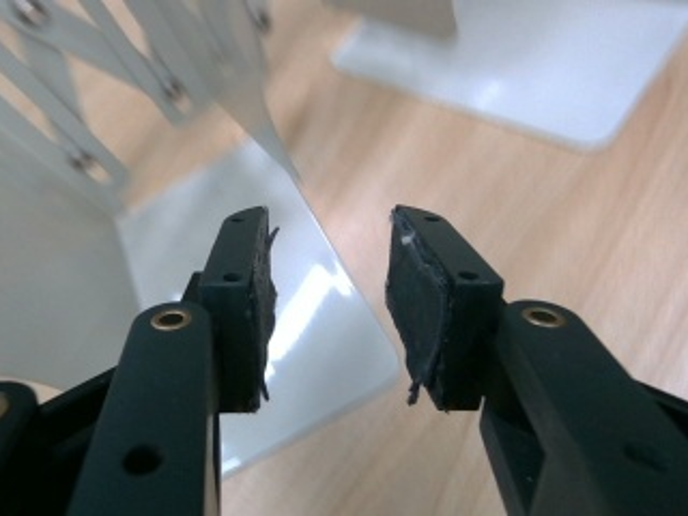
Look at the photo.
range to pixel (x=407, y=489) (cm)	14.1
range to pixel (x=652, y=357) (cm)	14.3
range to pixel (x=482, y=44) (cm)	21.7
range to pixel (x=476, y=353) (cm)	8.3
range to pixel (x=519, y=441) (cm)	7.5
